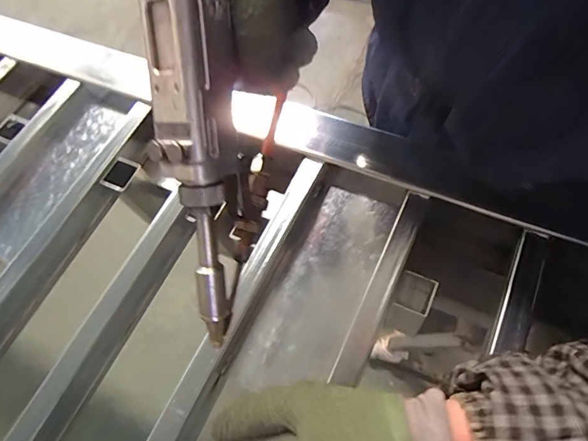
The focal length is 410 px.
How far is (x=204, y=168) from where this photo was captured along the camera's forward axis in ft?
0.741

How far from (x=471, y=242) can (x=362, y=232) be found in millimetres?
101

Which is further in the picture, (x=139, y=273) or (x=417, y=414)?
(x=139, y=273)

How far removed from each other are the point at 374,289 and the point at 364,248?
43 mm

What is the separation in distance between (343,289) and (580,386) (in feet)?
0.572

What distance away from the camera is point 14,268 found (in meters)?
0.386

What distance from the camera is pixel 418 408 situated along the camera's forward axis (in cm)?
22.0

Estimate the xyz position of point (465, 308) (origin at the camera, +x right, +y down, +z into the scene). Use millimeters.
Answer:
(147, 75, 344)

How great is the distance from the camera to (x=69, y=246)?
1.371 ft

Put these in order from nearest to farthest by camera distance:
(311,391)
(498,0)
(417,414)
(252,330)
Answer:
(498,0) → (417,414) → (311,391) → (252,330)

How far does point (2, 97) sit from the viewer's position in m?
0.520

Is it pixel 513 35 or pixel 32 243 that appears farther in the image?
pixel 32 243

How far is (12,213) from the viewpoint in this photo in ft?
1.445

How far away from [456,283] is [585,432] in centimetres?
17.9

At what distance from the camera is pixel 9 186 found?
0.450 metres

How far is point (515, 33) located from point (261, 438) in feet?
0.842

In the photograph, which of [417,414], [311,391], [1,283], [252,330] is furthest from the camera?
[1,283]

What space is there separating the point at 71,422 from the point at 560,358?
1.198 feet

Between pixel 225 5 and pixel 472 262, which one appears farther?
pixel 472 262

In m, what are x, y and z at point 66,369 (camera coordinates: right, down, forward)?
(-0.175, 0.116, 0.335)

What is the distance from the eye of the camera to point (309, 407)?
239mm

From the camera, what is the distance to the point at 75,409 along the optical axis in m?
0.346

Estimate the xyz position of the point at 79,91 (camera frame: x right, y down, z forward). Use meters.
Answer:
(-0.238, -0.144, 0.483)
